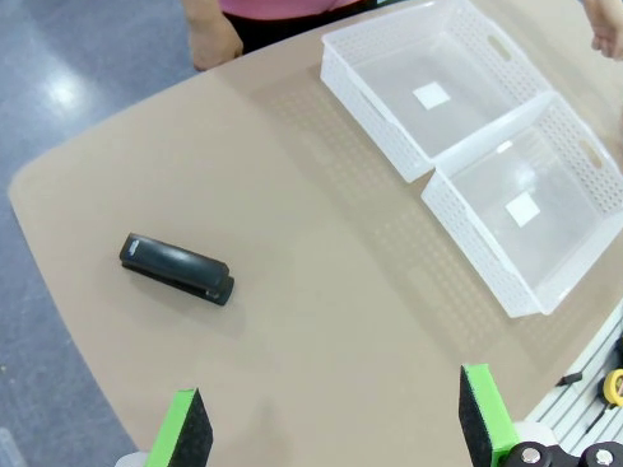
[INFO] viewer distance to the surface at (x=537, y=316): 54.5 centimeters
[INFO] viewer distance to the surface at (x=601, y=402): 66.8 centimeters
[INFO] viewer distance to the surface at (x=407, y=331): 50.5 centimeters
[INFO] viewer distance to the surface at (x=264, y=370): 46.0 centimeters
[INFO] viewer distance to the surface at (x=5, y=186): 138.2 centimeters
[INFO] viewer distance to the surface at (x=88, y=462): 111.9 centimeters
